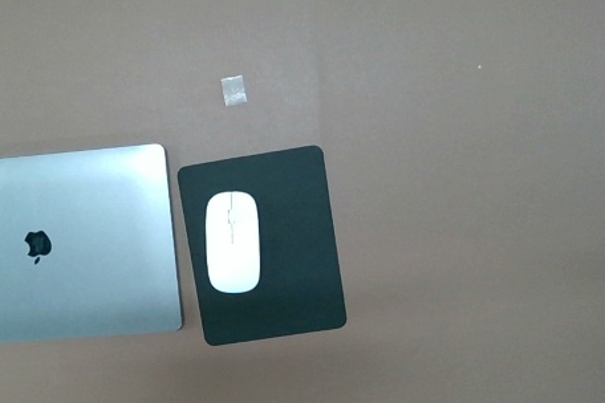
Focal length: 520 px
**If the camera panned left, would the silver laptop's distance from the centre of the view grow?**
no

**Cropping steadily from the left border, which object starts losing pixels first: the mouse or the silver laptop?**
the silver laptop

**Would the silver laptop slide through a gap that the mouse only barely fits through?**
no

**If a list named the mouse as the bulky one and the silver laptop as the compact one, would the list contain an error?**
yes

